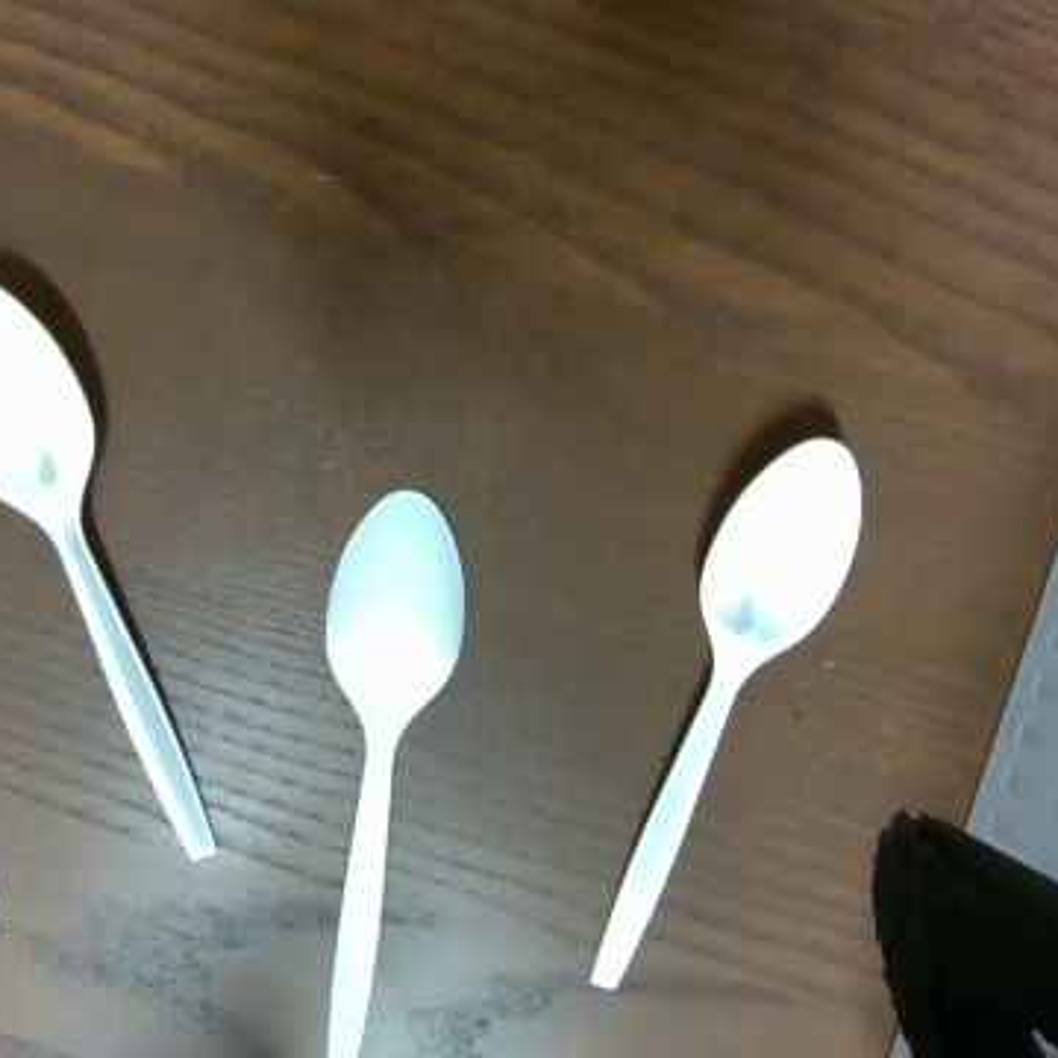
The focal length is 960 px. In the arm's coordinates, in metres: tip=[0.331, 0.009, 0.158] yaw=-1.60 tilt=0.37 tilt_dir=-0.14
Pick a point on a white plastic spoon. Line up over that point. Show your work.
White plastic spoon: at (395, 606)
Where the gripper would land: (387, 601)
Gap right in the image ≈ 0.001 m
Gap up in the image ≈ -0.002 m
Image right, in the arm's axes = (cos(yaw), sin(yaw)) = (cos(-1.60), sin(-1.60)) = (-0.029, -1.000)
Image up, in the arm's axes = (-sin(yaw), cos(yaw)) = (1.000, -0.029)
Move = gap right · image right + gap up · image up = 0.001 · (-0.029, -1.000) + (-0.002) · (1.000, -0.029) = (-0.002, -0.001) m
Goal = tip + move = (0.331, 0.009) + (-0.002, -0.001) = (0.329, 0.008) m
Length of the move = √((-0.002)² + (-0.001)²) = 0.002 m
Already lined up (within 0.02 m)? 0.002 < 0.02, so yes
